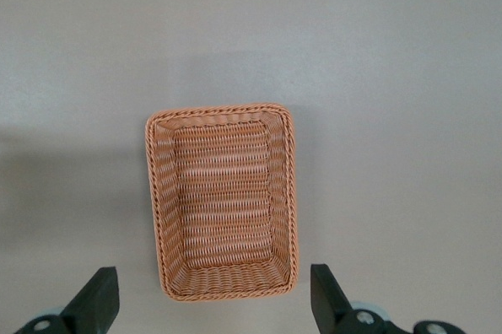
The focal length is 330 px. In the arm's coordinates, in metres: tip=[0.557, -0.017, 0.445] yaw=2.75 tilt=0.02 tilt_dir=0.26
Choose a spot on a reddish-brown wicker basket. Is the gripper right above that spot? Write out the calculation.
Reddish-brown wicker basket: pixel (222, 161)
Spot straight below the gripper: (232, 154)
Error right in the picture: about -0.019 m
Error up in the picture: about -0.014 m
Picture right, in the arm's axes = (cos(yaw), sin(yaw)) = (cos(2.75), sin(2.75)) = (-0.924, 0.382)
Picture up, in the arm's axes = (-sin(yaw), cos(yaw)) = (-0.382, -0.924)
Move = error right * picture right + error up * picture up = -0.019 * (-0.924, 0.382) + (-0.014) * (-0.382, -0.924) = (0.023, 0.006) m
Target = tip + move = (0.557, -0.017) + (0.023, 0.006) = (0.580, -0.011) m
Length of the move = sqrt(0.023^2 + 0.006^2) = 0.024 m
Lined up (within 0.02 m)? 0.024 >= 0.02, so no
